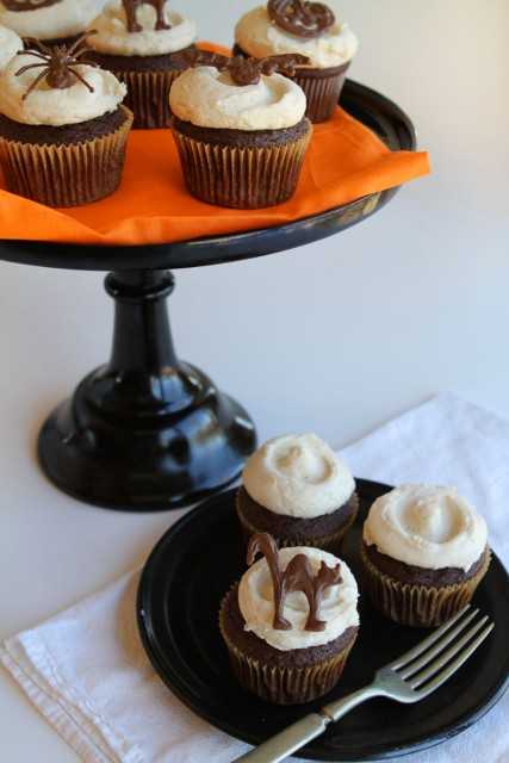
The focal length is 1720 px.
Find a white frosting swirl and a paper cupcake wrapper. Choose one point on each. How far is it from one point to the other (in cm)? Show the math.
White frosting swirl: pixel (236, 101), depth ≈ 85.5 cm
Paper cupcake wrapper: pixel (241, 172), depth ≈ 87.0 cm
Difference across the image ≈ 3.3 cm
Depth difference = 87.0 - 85.5 = 1.5 cm
Straight-line distance = sqrt(difference across the image^2 + depth difference^2) = sqrt(3.3^2 + 1.5^2) = 3.6 cm
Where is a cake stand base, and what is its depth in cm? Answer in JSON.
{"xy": [146, 416], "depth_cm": 96.5}
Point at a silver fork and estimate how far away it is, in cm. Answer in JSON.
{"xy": [390, 683], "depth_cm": 80.2}
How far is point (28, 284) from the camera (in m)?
1.13
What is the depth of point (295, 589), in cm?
78.9
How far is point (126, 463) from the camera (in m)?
0.95
